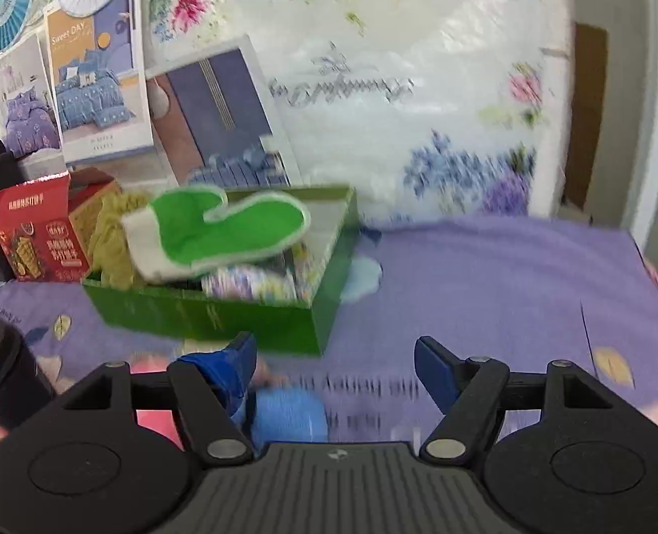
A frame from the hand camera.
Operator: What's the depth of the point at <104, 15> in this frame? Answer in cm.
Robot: The point at <104, 15> sits about 35.5 cm away.
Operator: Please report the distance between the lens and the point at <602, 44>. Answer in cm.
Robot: The camera is 90.1 cm from the point at <602, 44>.
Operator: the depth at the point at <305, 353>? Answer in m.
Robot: Roughly 0.325 m from the viewpoint.
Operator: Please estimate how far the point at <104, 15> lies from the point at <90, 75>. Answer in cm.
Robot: ~9.2 cm
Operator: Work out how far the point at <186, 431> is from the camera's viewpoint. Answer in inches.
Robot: The camera is 2.5 in from the point at <186, 431>.
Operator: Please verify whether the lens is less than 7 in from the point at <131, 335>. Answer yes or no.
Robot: no
